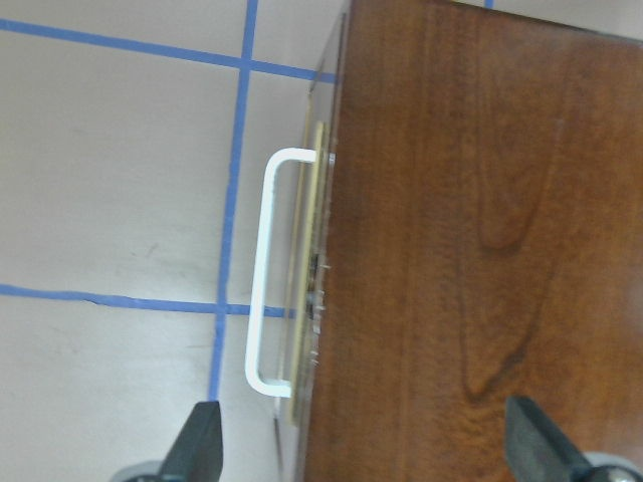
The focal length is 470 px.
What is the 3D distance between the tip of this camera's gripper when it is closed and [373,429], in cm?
12.2

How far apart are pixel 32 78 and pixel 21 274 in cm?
18.1

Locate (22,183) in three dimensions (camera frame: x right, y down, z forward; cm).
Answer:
(-27.9, -5.5, 43.0)

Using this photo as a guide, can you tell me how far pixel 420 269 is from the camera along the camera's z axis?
0.269 metres

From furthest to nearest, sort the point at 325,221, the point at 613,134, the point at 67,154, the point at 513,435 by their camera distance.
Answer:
1. the point at 67,154
2. the point at 613,134
3. the point at 325,221
4. the point at 513,435

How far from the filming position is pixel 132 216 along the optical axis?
44.6 cm

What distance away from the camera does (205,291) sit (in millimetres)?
461

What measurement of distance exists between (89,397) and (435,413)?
343mm

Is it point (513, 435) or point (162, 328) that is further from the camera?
point (162, 328)

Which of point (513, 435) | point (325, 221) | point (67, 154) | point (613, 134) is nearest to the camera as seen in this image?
point (513, 435)

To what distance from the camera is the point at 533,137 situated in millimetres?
276

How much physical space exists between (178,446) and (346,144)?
0.598 feet

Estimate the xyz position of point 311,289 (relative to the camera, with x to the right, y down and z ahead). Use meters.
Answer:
(-0.007, 0.028, 0.274)

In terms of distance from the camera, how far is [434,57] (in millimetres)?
264

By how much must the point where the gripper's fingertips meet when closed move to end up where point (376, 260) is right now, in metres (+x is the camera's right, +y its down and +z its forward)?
(0.017, -0.047, 0.104)

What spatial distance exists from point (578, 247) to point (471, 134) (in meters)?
0.097

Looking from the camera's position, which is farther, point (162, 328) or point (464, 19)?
point (162, 328)

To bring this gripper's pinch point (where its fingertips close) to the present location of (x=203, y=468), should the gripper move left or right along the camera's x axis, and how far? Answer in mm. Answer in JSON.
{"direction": "left", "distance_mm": 45}

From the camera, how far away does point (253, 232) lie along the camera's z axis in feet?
1.524

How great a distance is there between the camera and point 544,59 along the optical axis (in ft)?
0.899

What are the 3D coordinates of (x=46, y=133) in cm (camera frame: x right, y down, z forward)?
(-25.7, -10.2, 43.1)

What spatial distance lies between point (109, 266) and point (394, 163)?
0.313m

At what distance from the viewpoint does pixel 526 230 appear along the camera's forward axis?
279 mm

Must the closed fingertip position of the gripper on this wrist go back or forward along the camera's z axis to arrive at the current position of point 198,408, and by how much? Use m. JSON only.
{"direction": "back", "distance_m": 0.020}

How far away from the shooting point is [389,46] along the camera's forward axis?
25.9 cm

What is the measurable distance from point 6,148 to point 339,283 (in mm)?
360

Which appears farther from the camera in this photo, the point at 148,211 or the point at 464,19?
the point at 148,211
